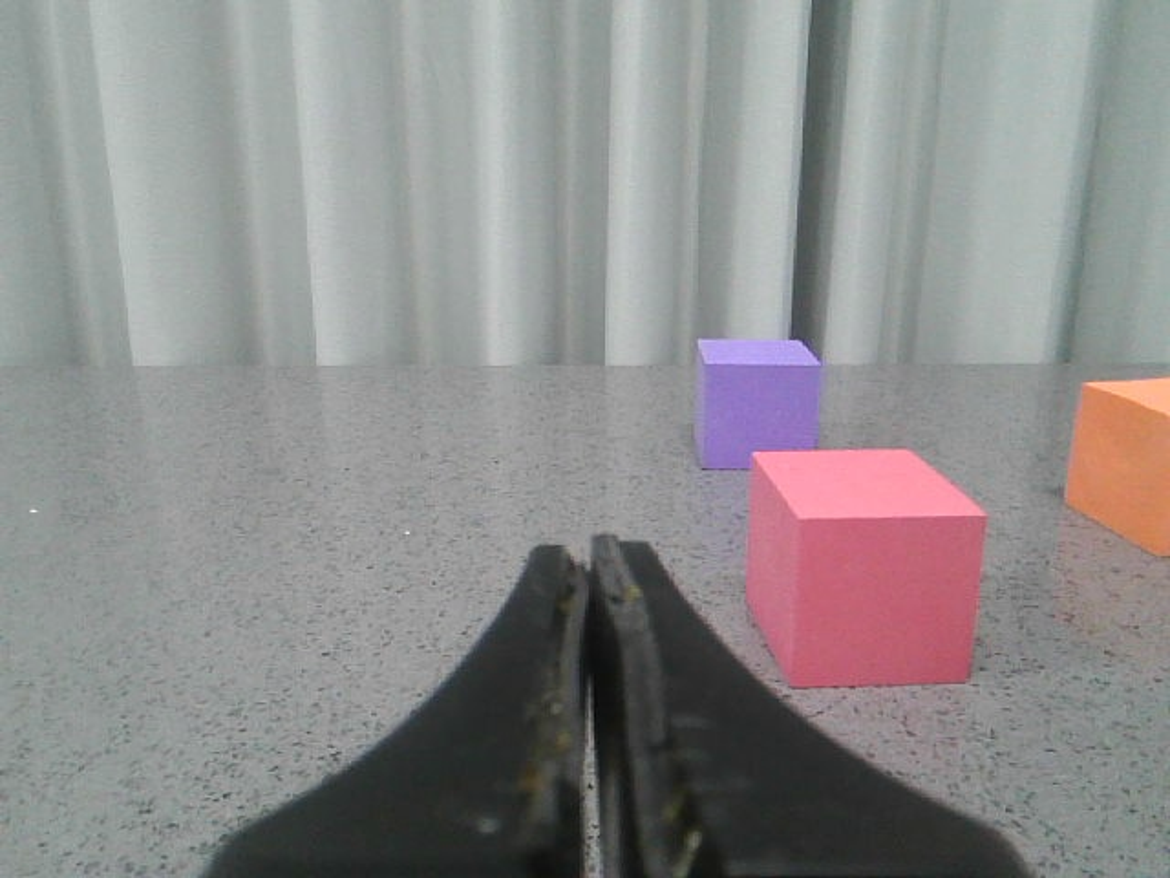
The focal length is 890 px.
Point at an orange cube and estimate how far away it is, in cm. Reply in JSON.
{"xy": [1119, 458], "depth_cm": 41.0}
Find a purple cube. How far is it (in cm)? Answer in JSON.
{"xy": [757, 388], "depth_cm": 47.6}
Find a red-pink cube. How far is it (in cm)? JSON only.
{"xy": [863, 540], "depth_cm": 28.4}
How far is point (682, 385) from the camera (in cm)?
65.8
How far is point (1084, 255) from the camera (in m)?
0.733
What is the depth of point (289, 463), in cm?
50.5
